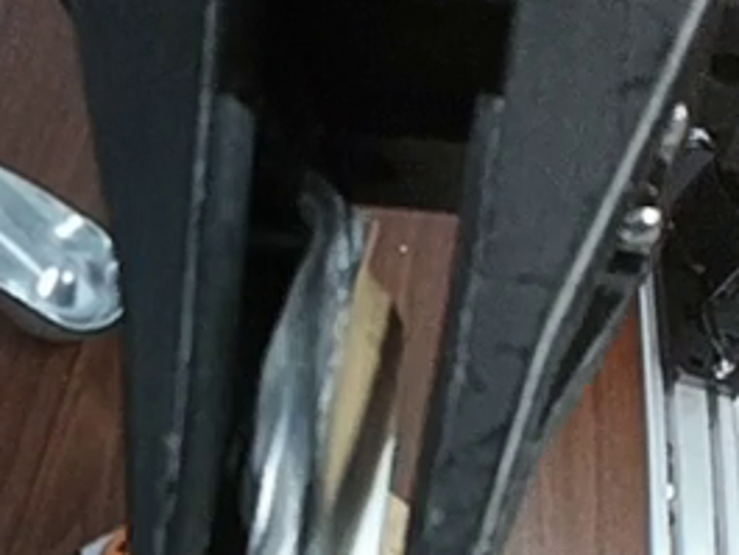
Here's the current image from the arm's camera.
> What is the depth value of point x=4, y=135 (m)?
~0.477 metres.
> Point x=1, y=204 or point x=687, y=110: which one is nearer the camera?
Point x=687, y=110.
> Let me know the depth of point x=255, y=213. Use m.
~0.103 metres.
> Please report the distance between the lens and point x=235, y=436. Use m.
~0.095 metres.
